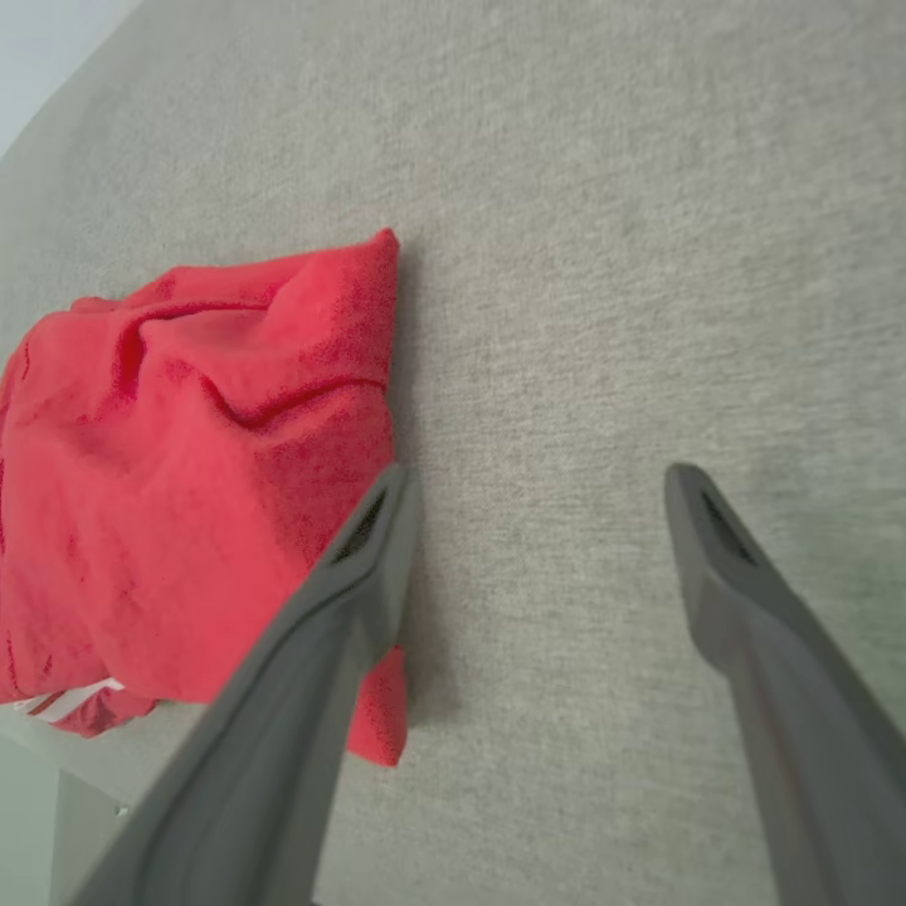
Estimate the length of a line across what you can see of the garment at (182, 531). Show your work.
Real size ≈ 14.9 cm
Edges: (179, 698), (189, 268)
Size in pixels = √((189 − 179)² + (698 − 268)²) = 430 px
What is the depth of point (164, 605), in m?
0.175
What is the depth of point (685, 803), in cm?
13.1
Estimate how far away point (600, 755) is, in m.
0.141
